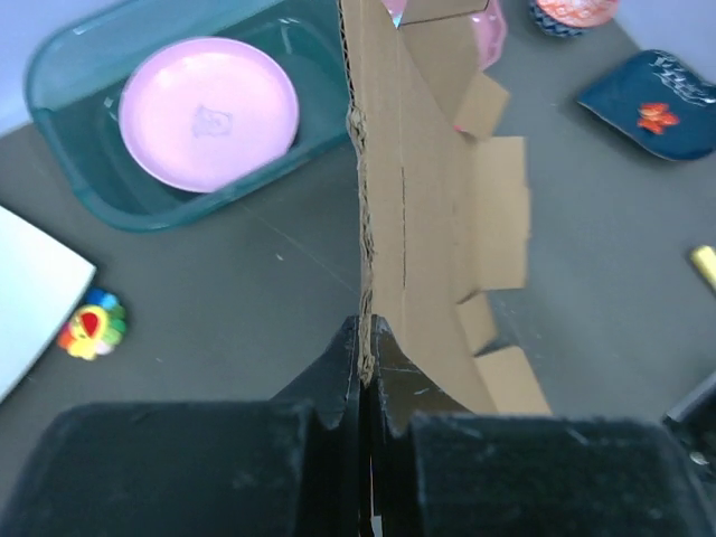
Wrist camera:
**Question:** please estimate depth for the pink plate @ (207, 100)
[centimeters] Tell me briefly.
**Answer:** The pink plate @ (207, 100) appears at a camera distance of 52.2 cm.

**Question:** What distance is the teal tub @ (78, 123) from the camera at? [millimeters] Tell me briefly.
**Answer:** The distance between the lens and the teal tub @ (78, 123) is 485 mm.

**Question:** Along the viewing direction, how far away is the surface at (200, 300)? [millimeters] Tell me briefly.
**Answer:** The z-distance from the camera to the surface at (200, 300) is 482 mm.

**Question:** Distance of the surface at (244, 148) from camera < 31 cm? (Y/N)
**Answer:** N.

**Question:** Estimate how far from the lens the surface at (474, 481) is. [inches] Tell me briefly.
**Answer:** In camera coordinates, the surface at (474, 481) has a depth of 1.2 in.

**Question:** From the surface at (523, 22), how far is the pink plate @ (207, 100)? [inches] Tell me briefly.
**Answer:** The surface at (523, 22) and the pink plate @ (207, 100) are 17.3 in apart.

